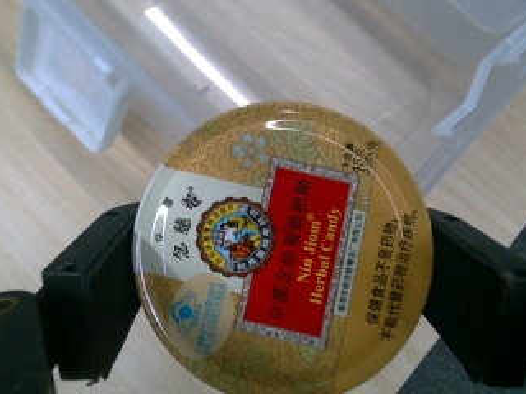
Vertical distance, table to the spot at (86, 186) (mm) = 0
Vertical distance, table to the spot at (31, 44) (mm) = 65
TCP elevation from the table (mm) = 130
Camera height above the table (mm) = 240
